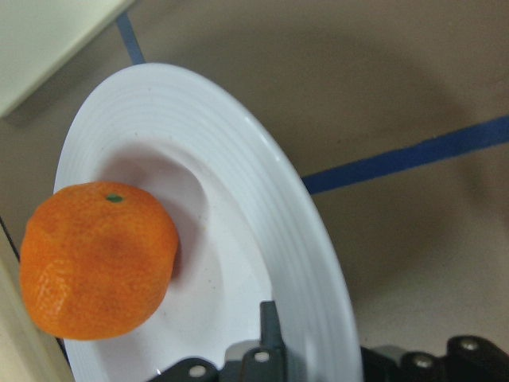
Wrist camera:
Operator: Does the orange measure wider than 3 centimeters across? Yes or no?
Robot: Yes.
Operator: Report the depth value at the orange. Use centimeters. No need to be exact. Reply in plain English.
Robot: About 16 centimeters.
Operator: Compute the depth of the round white plate in camera coordinates. Use centimeters. No need to be exact. Reply in plain English.
Robot: Its depth is about 15 centimeters.
